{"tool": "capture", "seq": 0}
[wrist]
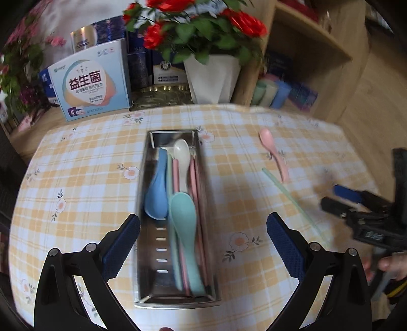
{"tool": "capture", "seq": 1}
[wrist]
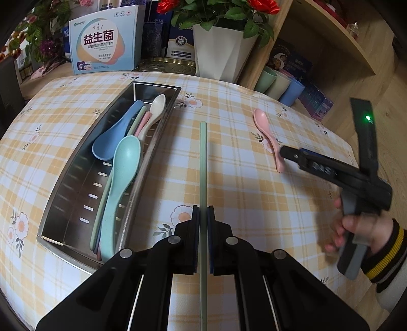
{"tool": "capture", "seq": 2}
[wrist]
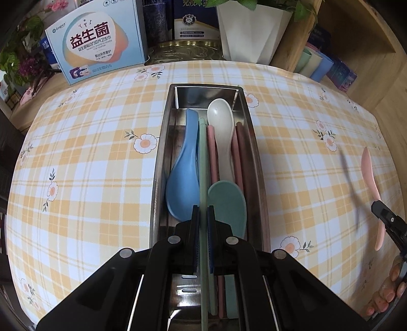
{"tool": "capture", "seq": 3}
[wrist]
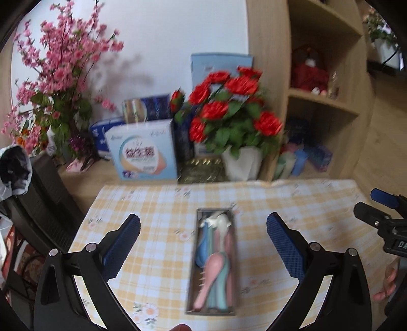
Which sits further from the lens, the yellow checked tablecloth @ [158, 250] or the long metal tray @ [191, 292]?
The yellow checked tablecloth
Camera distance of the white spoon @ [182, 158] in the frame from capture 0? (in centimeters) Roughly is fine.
28cm
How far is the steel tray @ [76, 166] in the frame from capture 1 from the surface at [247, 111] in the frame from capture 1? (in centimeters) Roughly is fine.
33cm
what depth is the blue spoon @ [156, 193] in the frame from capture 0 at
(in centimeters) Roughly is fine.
23cm
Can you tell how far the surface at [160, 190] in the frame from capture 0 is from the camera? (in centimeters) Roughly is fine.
24cm
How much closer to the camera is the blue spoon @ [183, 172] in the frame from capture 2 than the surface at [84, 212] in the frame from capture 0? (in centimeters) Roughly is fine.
5cm
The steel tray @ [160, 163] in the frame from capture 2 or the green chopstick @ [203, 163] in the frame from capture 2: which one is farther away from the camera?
The green chopstick
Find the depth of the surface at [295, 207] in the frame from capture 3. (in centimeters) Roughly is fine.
45cm
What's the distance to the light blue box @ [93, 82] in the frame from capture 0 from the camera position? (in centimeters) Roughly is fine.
33cm
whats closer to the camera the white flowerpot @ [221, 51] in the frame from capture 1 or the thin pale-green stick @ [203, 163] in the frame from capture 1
The thin pale-green stick
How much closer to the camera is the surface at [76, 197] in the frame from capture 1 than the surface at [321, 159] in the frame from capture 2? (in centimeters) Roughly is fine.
6cm
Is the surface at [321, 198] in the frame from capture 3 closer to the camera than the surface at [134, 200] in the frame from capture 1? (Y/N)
N
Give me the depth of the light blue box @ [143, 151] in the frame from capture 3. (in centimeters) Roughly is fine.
57cm
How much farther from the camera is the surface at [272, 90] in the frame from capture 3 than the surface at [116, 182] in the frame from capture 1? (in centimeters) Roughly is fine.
29cm
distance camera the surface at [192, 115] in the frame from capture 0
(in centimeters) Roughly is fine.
39cm
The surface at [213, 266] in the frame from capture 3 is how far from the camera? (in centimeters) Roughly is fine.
29cm
